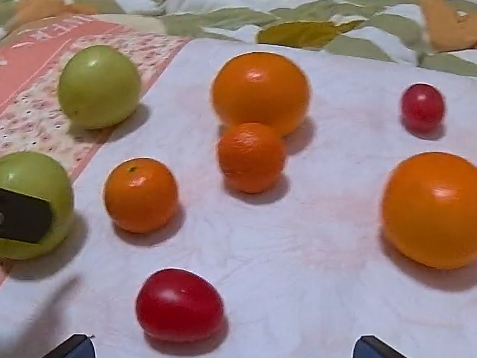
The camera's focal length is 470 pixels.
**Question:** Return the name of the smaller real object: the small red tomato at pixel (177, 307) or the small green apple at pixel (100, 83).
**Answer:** The small red tomato.

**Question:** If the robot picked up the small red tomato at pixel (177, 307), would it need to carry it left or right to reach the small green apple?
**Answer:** Left.

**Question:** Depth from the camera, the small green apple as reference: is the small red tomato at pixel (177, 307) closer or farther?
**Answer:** Closer.

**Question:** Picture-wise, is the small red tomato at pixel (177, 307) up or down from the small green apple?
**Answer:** Down.

